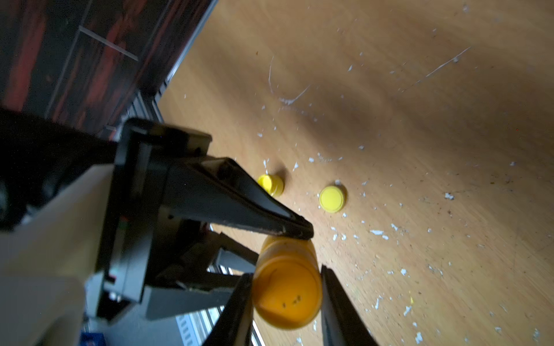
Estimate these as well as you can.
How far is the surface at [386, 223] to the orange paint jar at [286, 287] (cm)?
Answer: approximately 19.3cm
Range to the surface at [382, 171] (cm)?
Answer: approximately 23.6cm
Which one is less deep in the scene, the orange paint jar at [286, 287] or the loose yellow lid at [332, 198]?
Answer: the orange paint jar
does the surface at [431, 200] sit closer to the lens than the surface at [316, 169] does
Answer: yes
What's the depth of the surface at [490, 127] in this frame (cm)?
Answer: approximately 19.3cm
